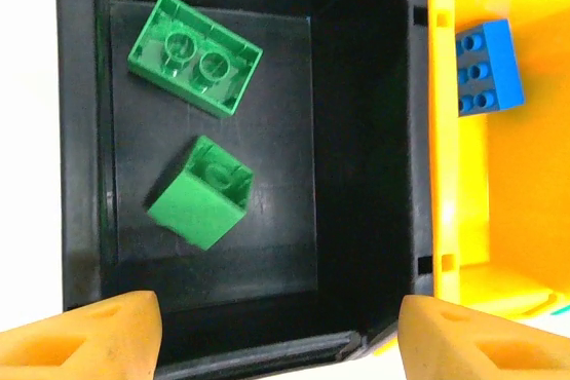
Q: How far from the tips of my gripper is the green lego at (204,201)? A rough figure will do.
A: approx. 80 mm
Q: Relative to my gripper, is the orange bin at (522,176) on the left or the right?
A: right
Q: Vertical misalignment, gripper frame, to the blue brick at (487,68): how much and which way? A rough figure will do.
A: up: 25 mm
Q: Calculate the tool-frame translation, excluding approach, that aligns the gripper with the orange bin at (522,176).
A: right: 141 mm, then down: 35 mm
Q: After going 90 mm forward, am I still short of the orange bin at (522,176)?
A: yes
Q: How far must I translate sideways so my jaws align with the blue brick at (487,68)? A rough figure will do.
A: right: 112 mm
